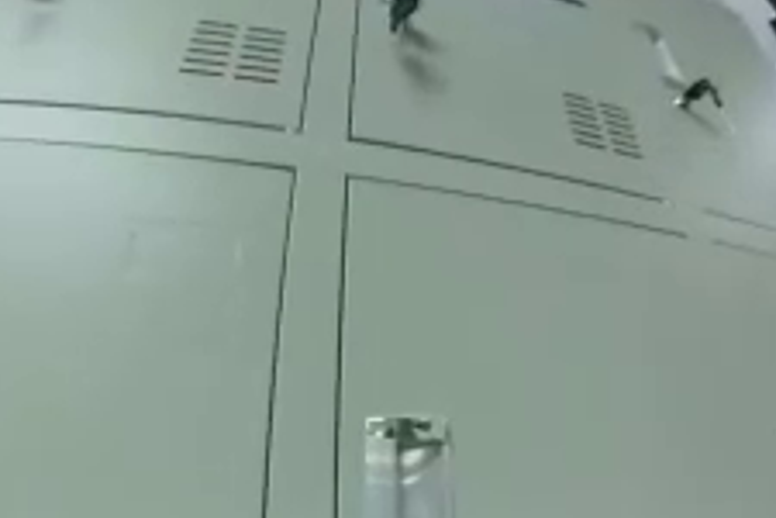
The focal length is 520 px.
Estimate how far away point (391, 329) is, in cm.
27.0
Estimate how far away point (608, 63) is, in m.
0.456
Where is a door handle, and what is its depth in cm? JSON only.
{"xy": [405, 454], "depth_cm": 24.3}
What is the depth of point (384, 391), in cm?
25.4
